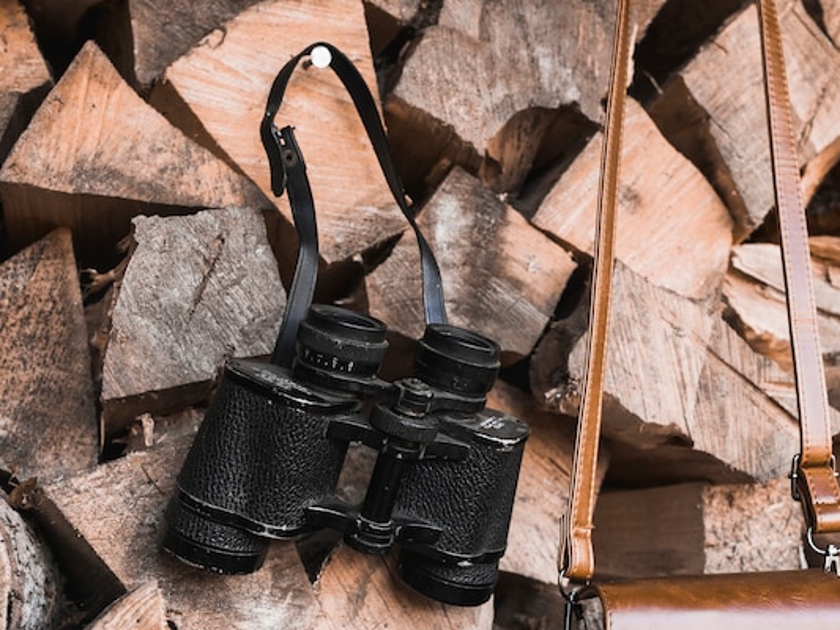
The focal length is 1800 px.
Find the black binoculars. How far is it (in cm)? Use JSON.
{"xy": [344, 407], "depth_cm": 76.8}
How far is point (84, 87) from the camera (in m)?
0.779
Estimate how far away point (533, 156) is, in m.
0.919
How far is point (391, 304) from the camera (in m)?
0.844
